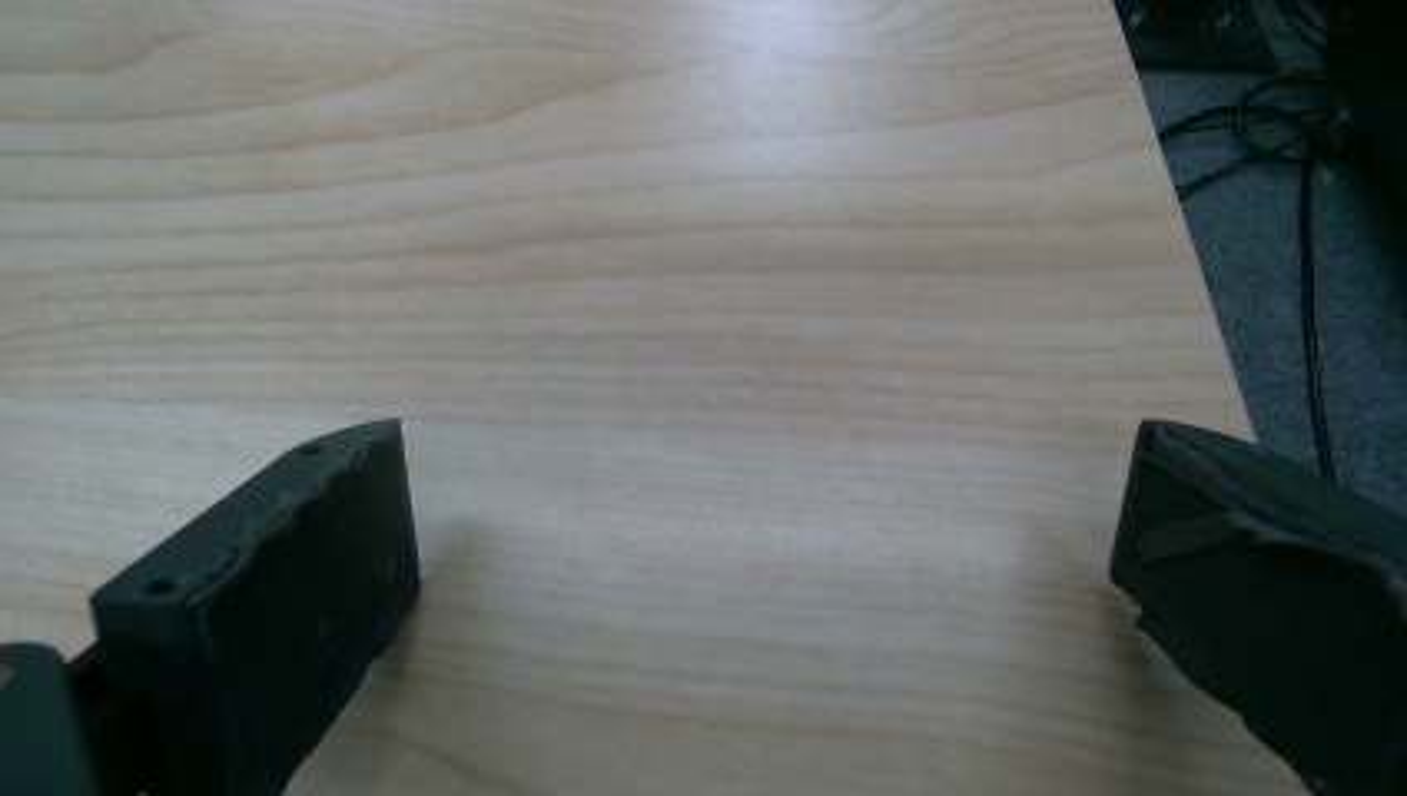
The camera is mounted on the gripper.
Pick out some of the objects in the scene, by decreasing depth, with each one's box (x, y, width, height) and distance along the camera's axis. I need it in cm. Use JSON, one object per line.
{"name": "black cable", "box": [1158, 106, 80, 37], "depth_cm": 116.5}
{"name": "black cable", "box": [1234, 73, 107, 93], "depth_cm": 115.7}
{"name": "black cable", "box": [1297, 149, 40, 335], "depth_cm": 106.7}

